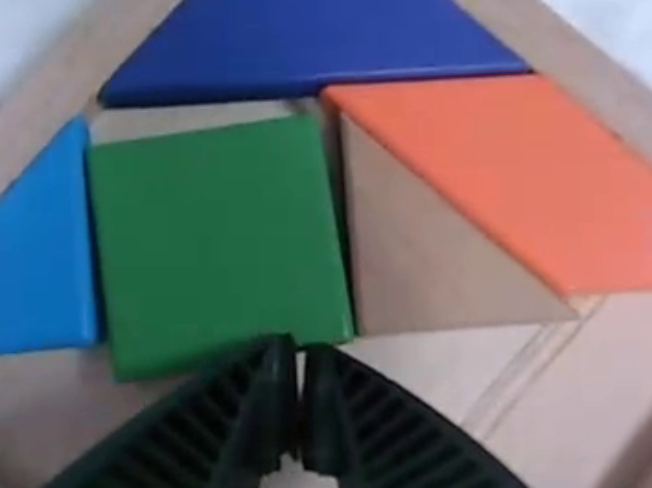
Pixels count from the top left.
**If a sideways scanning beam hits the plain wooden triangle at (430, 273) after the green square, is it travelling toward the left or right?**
right

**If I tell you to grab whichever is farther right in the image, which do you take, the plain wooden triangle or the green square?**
the plain wooden triangle

